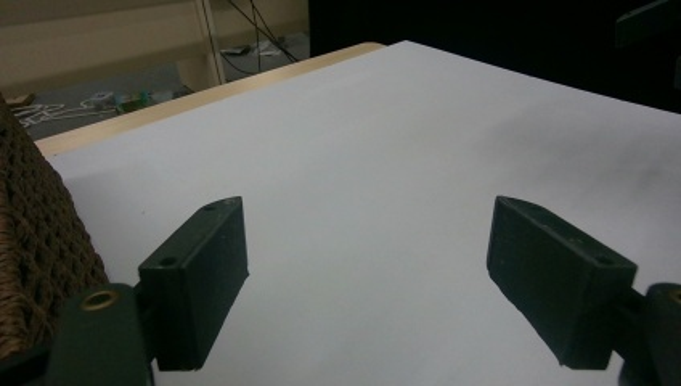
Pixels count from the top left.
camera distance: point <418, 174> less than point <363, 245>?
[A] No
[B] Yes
A
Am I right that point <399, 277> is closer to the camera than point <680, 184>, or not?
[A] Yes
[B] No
A
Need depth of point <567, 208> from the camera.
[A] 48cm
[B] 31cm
B
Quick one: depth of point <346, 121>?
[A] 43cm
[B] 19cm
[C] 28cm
A
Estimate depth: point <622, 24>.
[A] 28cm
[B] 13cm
A
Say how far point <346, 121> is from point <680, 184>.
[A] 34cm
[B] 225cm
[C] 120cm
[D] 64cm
A
